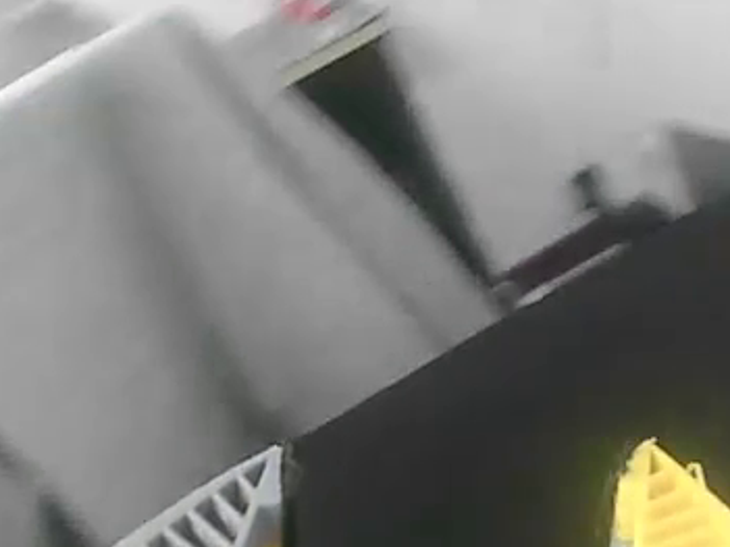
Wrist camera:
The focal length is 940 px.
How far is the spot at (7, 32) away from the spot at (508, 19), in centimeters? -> 94.2 centimeters.
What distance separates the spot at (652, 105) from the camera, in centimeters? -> 140.2 centimeters.
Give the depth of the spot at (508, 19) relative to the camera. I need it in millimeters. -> 1589 millimeters.
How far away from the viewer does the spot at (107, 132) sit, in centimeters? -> 63.8 centimeters.
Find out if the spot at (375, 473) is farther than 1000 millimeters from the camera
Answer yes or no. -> No.
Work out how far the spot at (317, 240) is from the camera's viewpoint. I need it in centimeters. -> 69.1 centimeters.
